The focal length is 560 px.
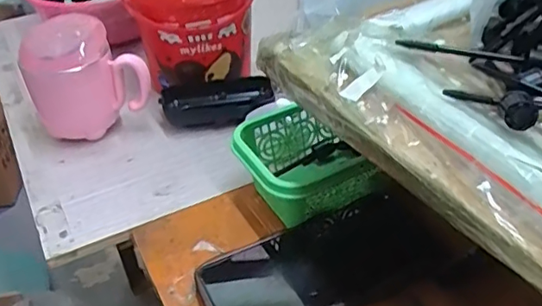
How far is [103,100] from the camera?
0.550 metres

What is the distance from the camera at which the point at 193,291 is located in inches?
14.97

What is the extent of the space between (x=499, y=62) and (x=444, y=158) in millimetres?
92

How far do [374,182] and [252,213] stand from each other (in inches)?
3.93

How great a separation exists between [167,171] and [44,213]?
4.12 inches

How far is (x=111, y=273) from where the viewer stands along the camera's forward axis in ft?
4.312

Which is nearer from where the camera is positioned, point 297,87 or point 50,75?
point 297,87

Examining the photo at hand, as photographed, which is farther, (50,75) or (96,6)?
(96,6)

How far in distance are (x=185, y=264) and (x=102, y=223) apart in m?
0.084

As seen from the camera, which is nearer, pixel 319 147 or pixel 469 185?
pixel 469 185

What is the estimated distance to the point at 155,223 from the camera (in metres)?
0.437

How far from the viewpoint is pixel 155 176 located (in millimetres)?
480

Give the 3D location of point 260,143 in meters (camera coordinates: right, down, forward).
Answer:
(-0.009, -0.008, 0.449)

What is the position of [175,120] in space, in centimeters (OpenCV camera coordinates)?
(-9.2, -3.1, 53.8)

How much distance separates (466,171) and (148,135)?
0.346 metres

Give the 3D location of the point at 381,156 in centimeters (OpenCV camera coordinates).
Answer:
(5.7, 0.2, 28.7)

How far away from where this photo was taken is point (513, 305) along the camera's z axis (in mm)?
362

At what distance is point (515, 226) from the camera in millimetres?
228

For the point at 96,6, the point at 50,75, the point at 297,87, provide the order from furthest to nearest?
the point at 96,6 > the point at 50,75 > the point at 297,87

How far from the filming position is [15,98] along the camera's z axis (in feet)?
1.987

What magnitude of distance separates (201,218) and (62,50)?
190mm

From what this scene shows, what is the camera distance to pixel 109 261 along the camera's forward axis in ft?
4.332

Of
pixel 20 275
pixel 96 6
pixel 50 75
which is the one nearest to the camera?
pixel 50 75
